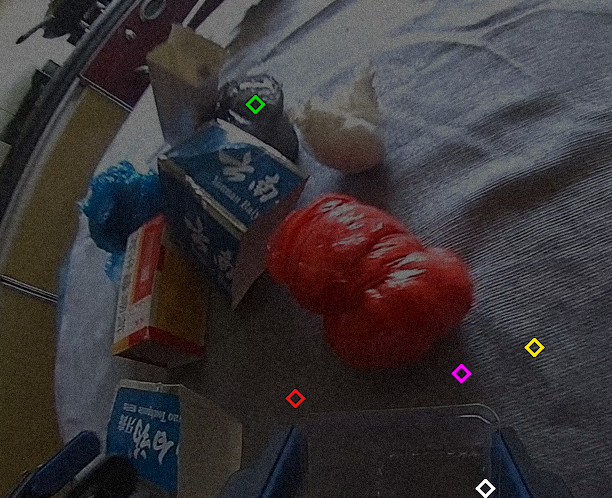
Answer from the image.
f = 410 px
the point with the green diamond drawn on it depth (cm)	18.9
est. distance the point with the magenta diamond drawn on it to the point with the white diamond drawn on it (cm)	3.3
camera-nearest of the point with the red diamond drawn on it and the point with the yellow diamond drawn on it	point with the yellow diamond drawn on it
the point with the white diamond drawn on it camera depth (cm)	8.6
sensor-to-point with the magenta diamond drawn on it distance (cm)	10.5
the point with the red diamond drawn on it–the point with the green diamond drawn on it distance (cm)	13.3
